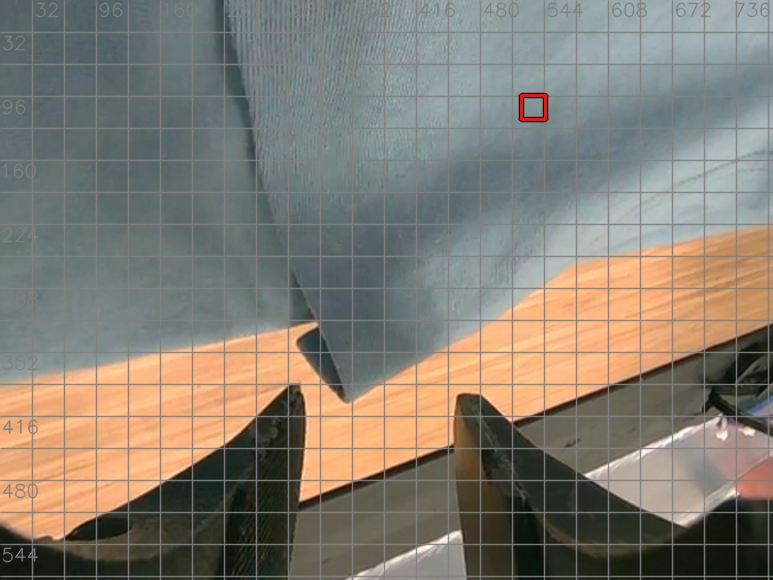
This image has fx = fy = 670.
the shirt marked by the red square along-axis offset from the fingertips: 1.1 inches.
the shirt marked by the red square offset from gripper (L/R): Right 1.1 inches.
